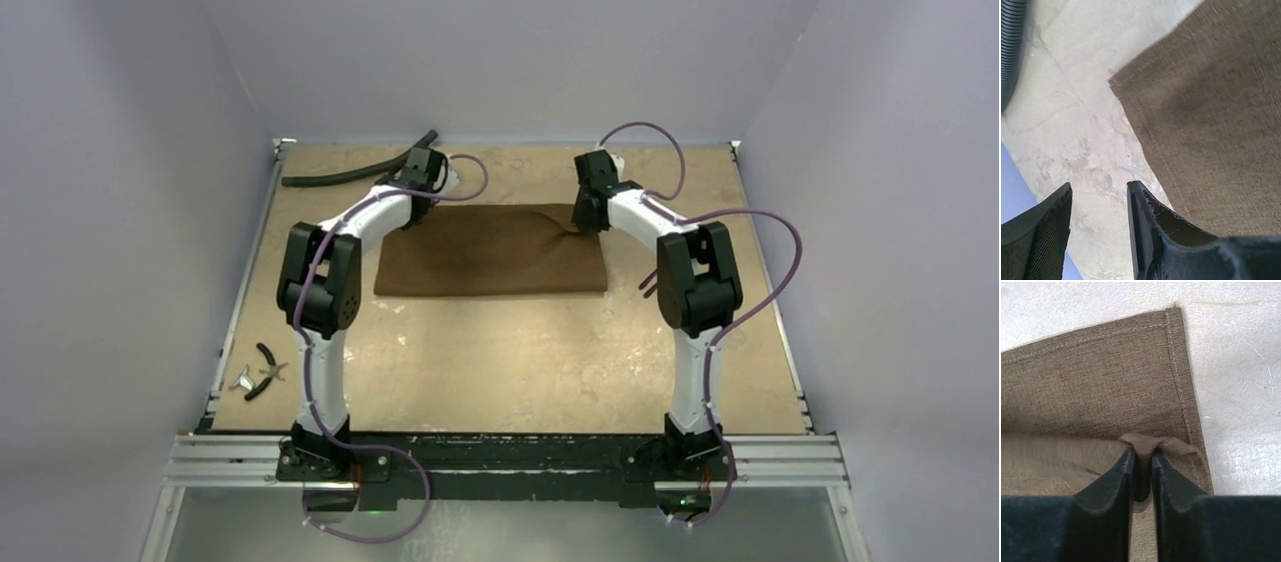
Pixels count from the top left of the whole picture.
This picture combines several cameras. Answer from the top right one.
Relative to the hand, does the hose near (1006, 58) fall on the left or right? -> Left
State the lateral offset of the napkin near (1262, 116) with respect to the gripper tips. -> Right: 0.088m
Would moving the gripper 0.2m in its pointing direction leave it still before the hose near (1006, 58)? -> No
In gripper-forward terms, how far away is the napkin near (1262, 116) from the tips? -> About 0.020m
